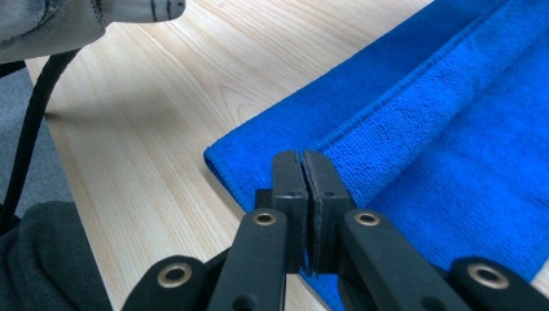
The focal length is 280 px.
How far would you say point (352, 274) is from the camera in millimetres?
67

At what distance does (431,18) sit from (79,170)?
0.312 m

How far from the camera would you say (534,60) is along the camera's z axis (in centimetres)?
20.9

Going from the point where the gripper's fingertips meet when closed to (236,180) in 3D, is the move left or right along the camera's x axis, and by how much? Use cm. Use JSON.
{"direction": "left", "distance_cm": 3.2}

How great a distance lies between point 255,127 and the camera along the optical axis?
0.641ft

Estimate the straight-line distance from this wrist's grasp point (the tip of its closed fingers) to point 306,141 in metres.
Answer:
0.076

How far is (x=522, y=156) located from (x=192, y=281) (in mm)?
201

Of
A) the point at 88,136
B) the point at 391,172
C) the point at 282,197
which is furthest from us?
the point at 88,136

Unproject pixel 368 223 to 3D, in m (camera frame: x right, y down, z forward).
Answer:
(0.023, 0.016, 0.067)

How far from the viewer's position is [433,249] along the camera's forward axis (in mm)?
130

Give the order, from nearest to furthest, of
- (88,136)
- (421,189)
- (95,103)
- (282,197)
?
(282,197) < (421,189) < (88,136) < (95,103)

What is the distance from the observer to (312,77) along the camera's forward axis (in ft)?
0.737

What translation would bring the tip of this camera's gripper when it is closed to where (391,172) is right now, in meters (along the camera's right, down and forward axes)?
(0.048, 0.002, 0.024)

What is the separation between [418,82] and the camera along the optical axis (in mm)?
162

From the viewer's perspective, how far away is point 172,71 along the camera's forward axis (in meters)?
0.249

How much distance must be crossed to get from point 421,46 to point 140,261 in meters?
0.256

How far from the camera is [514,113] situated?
0.606 ft

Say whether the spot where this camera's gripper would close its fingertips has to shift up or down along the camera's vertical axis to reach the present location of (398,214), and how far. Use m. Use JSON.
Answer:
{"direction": "down", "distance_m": 0.025}

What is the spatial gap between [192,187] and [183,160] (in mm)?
24

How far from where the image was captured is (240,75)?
0.235 metres

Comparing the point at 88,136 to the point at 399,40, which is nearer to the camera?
the point at 88,136

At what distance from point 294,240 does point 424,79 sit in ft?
0.449

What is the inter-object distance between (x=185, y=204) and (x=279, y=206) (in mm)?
111

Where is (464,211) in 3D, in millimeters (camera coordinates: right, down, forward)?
(98, 29, 144)

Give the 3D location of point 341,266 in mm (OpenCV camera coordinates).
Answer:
(18, 29, 74)

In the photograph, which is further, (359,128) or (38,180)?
(38,180)
